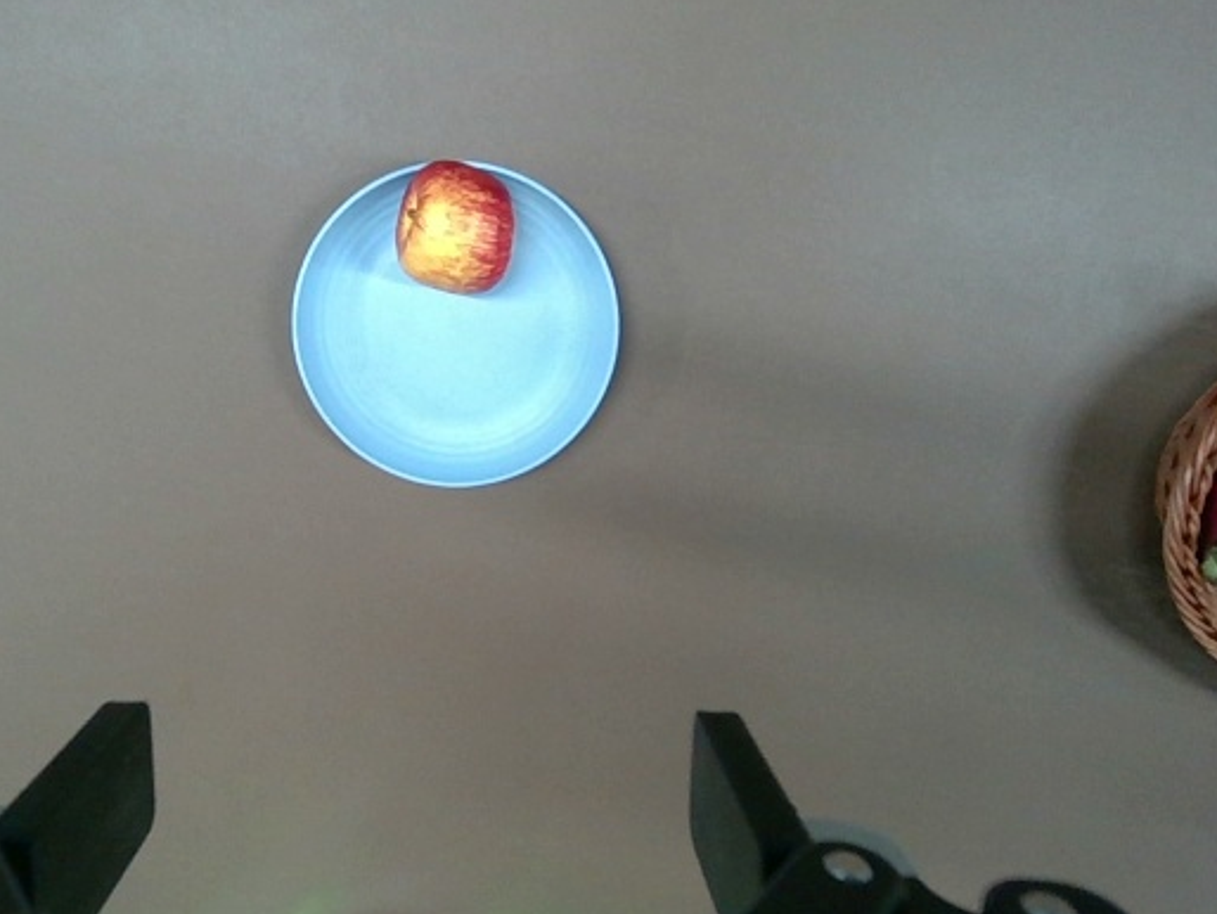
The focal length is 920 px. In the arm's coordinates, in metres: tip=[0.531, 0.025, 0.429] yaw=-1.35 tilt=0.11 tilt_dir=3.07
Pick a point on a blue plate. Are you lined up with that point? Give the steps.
Blue plate: pixel (455, 389)
Spot straight below the gripper: (486, 383)
Offset right in the image ≈ -0.020 m
Offset up in the image ≈ -0.005 m
Image right, in the arm's axes = (cos(yaw), sin(yaw)) = (cos(-1.35), sin(-1.35)) = (0.219, -0.976)
Image up, in the arm's axes = (-sin(yaw), cos(yaw)) = (0.976, 0.219)
Move = offset right · image right + offset up · image up = -0.020 · (0.219, -0.976) + (-0.005) · (0.976, 0.219) = (-0.009, 0.018) m
Target = tip + move = (0.531, 0.025) + (-0.009, 0.018) = (0.522, 0.043) m
Length of the move = √((-0.009)² + 0.018²) = 0.02012 m
Lined up (within 0.02 m)? 0.02012 ≥ 0.02, so no
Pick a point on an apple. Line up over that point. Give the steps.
Apple: pixel (455, 230)
Spot straight below the gripper: (486, 383)
Offset right in the image ≈ -0.013 m
Offset up in the image ≈ 0.095 m
Image right, in the arm's axes = (cos(yaw), sin(yaw)) = (cos(-1.35), sin(-1.35)) = (0.219, -0.976)
Image up, in the arm's axes = (-sin(yaw), cos(yaw)) = (0.976, 0.219)
Move = offset right · image right + offset up · image up = -0.013 · (0.219, -0.976) + 0.095 · (0.976, 0.219) = (0.090, 0.033) m
Target = tip + move = (0.531, 0.025) + (0.090, 0.033) = (0.621, 0.058) m
Length of the move = √(0.090² + 0.033²) = 0.096 m
Lined up before the move (within 0.02 m)? 0.096 ≥ 0.02, so no
